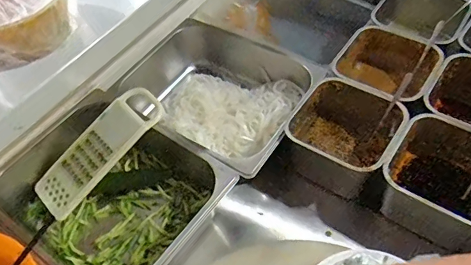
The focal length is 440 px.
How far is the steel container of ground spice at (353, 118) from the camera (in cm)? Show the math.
Edge pixels: (303, 102), (392, 146)
Real size: about 16.3 cm
Size in the image = sqrt((392 - 303)^2 + (146 - 102)^2) = 99 px
Distance from the camera = focal length * real size / size in the image = 440 * 16.3 / 99 = 72.4 cm
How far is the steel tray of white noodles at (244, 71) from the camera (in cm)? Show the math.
Edge pixels: (152, 50), (283, 137)
Real size: about 29.2 cm
Size in the image = sqrt((283 - 152)^2 + (137 - 50)^2) = 157 px
Distance from the camera = focal length * real size / size in the image = 440 * 29.2 / 157 = 81.8 cm
